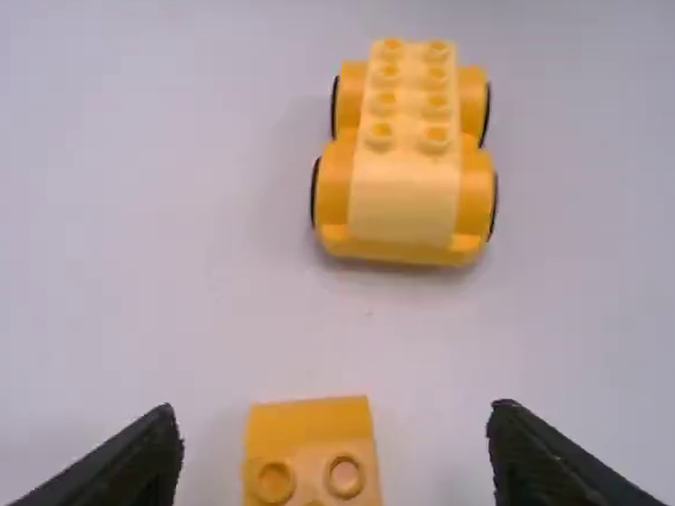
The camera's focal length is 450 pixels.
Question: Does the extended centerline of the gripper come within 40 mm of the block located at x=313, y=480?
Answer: yes

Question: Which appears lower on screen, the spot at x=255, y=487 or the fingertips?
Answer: the spot at x=255, y=487

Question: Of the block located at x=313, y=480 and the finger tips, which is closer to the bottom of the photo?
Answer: the block located at x=313, y=480

